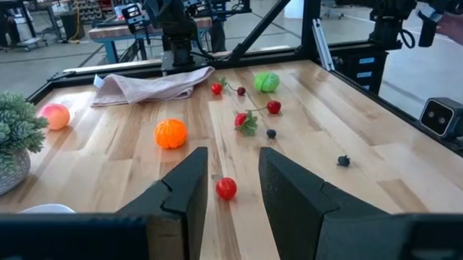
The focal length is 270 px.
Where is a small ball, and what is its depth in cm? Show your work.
Pixel: (267, 79)
Endpoints: (254, 82), (279, 82)
Apparent span = 279 − 254 = 25 px
True span ≈ 5.5 cm
Depth = focal length × true span ÷ apparent span = 270 × 5.5 ÷ 25 = 59.4 cm
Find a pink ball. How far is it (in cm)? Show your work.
Pixel: (53, 111)
Endpoints: (48, 104), (63, 127)
Apparent span = √((63 − 48)² + (127 − 104)²) = 27 px
True span ≈ 5.0 cm
Depth = focal length × true span ÷ apparent span = 270 × 5.0 ÷ 27 = 50.0 cm
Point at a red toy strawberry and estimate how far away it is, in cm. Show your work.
Pixel: (245, 123)
Endpoints: (235, 123), (257, 123)
Apparent span = 257 − 235 = 22 px
True span ≈ 3.7 cm
Depth = focal length × true span ÷ apparent span = 270 × 3.7 ÷ 22 = 45.4 cm
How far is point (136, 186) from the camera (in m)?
0.351
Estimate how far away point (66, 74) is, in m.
0.768
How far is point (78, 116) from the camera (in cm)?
55.6
